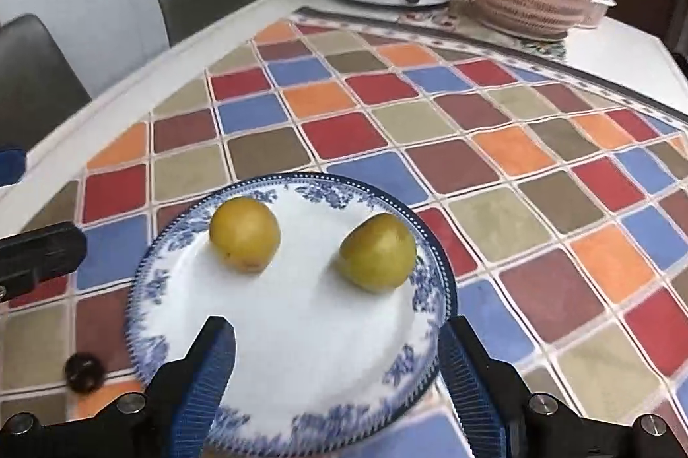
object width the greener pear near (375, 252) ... 5.0 cm
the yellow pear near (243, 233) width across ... 4.8 cm
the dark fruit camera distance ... 20.1 cm
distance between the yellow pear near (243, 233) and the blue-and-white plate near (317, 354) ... 8.8 cm
